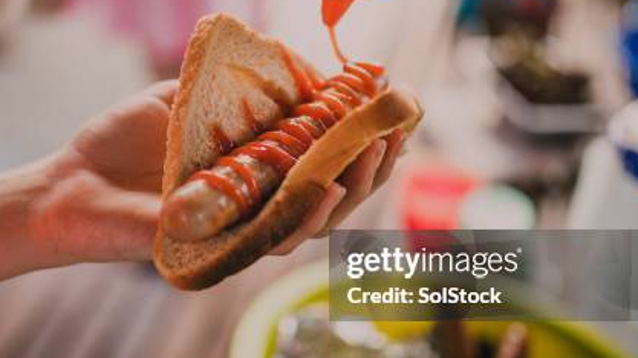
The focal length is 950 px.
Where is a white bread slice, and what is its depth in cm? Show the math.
Pixel: (219, 106)
Edges: (195, 286), (289, 51)
Size in the image = sqrt((289 - 195)^2 + (286 - 51)^2) = 253 px
Real size ≈ 12.1 cm
Distance = focal length * real size / size in the image = 950 * 12.1 / 253 = 45.4 cm
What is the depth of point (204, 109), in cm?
47.4
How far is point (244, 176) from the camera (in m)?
0.435
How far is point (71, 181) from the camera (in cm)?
49.0
